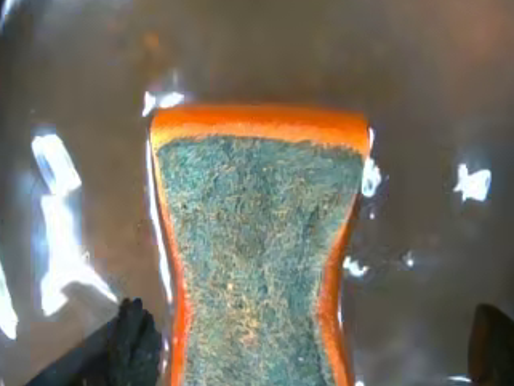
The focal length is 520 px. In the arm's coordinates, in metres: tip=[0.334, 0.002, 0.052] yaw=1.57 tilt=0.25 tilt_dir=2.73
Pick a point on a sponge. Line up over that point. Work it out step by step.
Sponge: at (257, 164)
Spot straight below the gripper: (290, 219)
Error right in the picture ≈ -0.009 m
Error up in the picture ≈ 0.026 m
Picture right, in the arm's axes = (cos(yaw), sin(yaw)) = (cos(1.57), sin(1.57)) = (0.001, 1.000)
Picture up, in the arm's axes = (-sin(yaw), cos(yaw)) = (-1.000, 0.001)
Move = error right · picture right + error up · picture up = -0.009 · (0.001, 1.000) + 0.026 · (-1.000, 0.001) = (-0.026, -0.009) m
New position = tip + move = (0.334, 0.002) + (-0.026, -0.009) = (0.308, -0.007) m
Distance to move = √((-0.026)² + (-0.009)²) = 0.028 m
Lined up before the move (within 0.02 m)? 0.028 ≥ 0.02, so no
